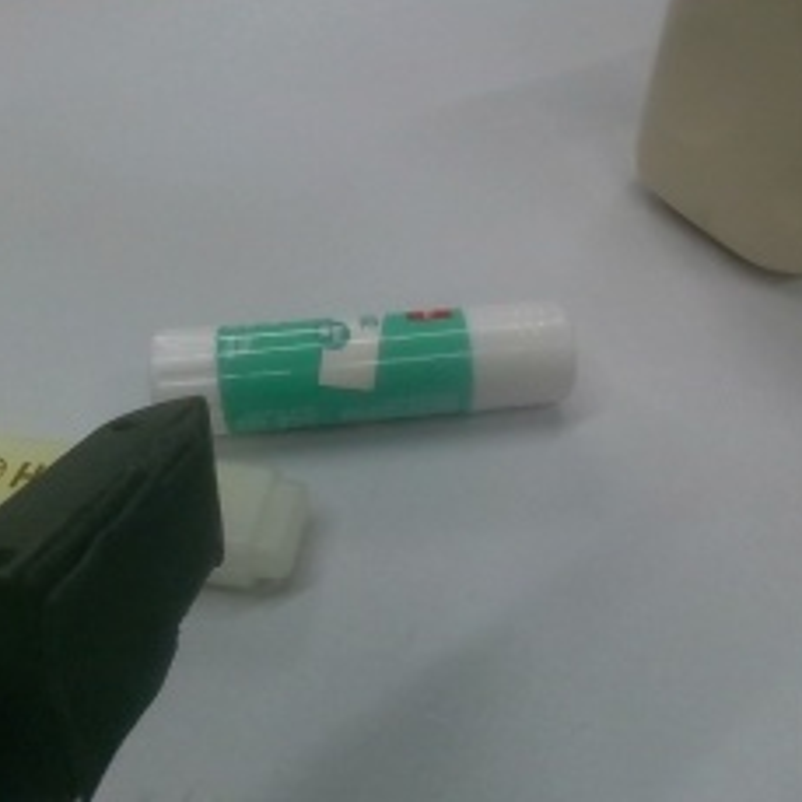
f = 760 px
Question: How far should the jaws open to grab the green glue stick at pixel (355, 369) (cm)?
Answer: 2.4 cm

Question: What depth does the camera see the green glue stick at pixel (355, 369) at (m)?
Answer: 0.172 m

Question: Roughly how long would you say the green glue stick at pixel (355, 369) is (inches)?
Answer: 3.7 in

